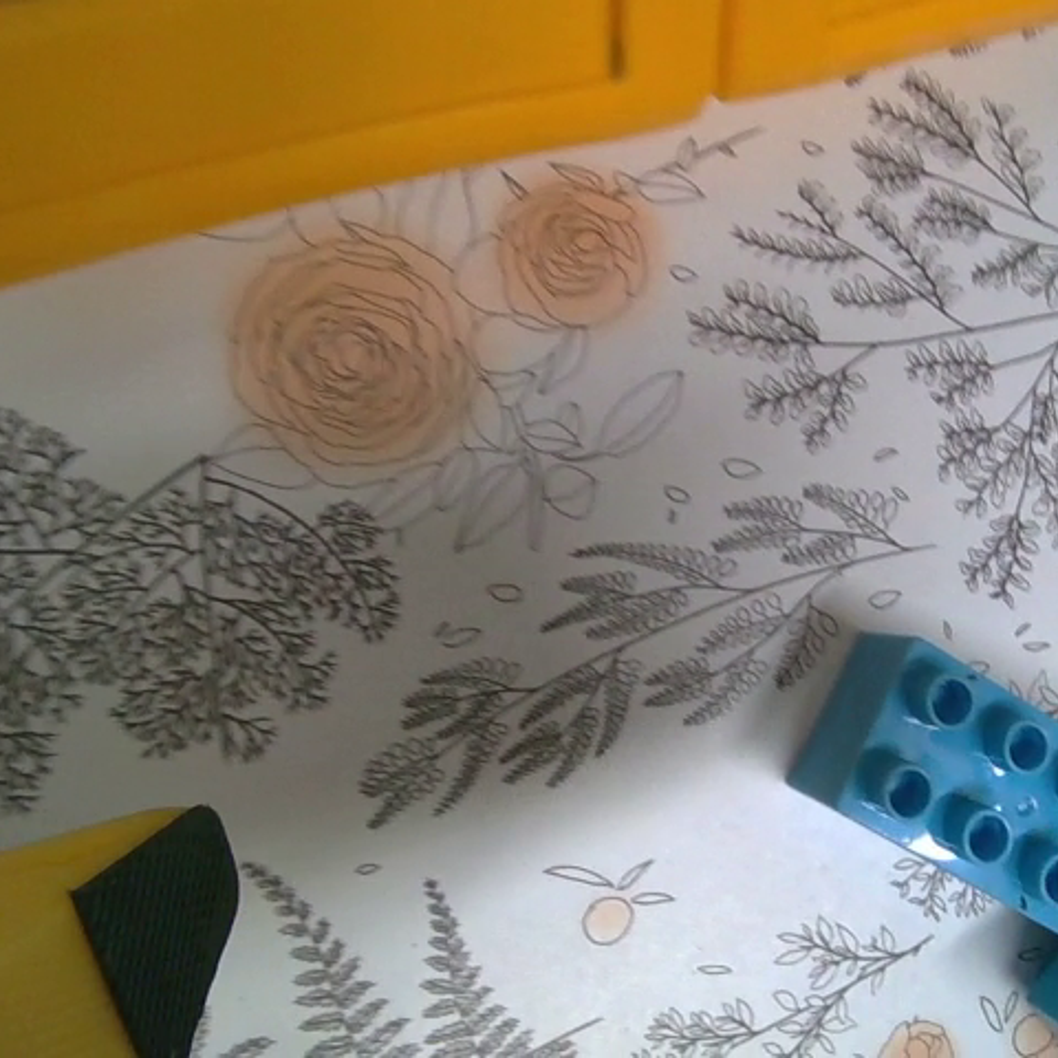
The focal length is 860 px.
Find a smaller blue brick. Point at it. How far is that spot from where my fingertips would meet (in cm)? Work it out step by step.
Where the fingertips would meet: at (645, 844), depth ≈ 9.4 cm
Smaller blue brick: at (922, 750), depth ≈ 14.0 cm
Forward = object depth − fingertip depth = 14.0 − 9.4 = 4.6 cm
Right of the fingertips ≈ 4.6 cm
Down from the fingertips ≈ 0.2 cm
Straight-line distance = √(forward² + right² + down²) = √(4.6² + 4.6² + 0.2²) = 6.5 cm
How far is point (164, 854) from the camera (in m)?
0.082
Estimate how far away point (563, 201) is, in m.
0.152
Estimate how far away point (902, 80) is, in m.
0.170
